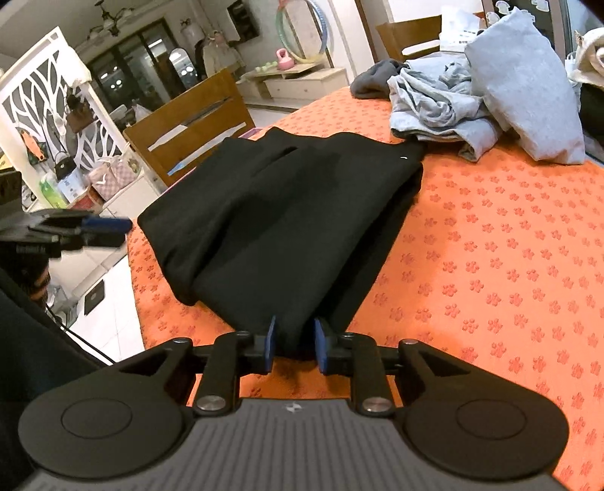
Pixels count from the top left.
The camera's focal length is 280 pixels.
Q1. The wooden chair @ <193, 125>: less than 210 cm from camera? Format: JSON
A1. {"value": true}

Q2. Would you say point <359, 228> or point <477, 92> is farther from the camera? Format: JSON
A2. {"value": "point <477, 92>"}

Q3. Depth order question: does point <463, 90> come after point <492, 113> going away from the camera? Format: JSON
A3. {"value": true}

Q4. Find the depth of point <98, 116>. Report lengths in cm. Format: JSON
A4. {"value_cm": 169.8}

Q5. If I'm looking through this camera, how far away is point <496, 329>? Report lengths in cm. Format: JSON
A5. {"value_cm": 15.3}

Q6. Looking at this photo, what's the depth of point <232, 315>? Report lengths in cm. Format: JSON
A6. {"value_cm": 17.4}

